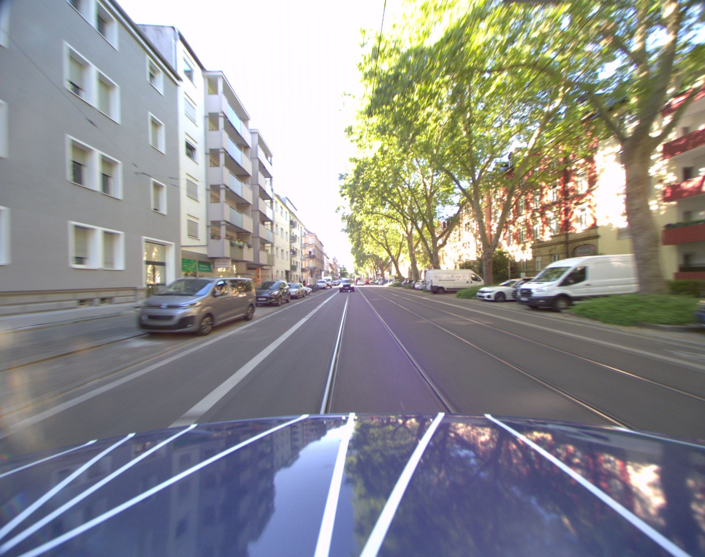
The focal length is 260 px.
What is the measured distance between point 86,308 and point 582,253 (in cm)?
3512

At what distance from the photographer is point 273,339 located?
784 centimetres

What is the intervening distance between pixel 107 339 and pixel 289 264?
1493 inches

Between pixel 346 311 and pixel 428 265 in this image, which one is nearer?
pixel 346 311

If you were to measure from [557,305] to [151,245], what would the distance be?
21.7 meters

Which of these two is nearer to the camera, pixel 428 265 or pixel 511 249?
pixel 511 249

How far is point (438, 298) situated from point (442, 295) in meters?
4.26

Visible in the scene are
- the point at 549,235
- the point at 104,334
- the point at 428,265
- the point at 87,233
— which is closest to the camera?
the point at 104,334

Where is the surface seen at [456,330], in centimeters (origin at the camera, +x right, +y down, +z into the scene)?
(315, 160, 803)

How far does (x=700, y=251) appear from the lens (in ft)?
55.3

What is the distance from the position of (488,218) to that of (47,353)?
1759 inches

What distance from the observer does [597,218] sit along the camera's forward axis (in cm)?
2260

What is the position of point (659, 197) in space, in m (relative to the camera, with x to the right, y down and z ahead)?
(20.86, -5.45, 18.00)

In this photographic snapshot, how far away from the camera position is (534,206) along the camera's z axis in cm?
3003

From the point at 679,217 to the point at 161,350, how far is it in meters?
28.7

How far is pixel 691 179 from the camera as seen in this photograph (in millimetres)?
17237

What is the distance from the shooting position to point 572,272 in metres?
11.4

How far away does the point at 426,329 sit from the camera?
8.34m

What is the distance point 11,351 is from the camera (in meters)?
6.59

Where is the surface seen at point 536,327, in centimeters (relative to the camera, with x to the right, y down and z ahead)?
(616, 164, 881)

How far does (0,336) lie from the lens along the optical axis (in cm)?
805

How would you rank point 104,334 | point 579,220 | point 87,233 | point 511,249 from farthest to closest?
1. point 511,249
2. point 579,220
3. point 87,233
4. point 104,334

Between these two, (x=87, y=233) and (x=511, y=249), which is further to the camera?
(x=511, y=249)
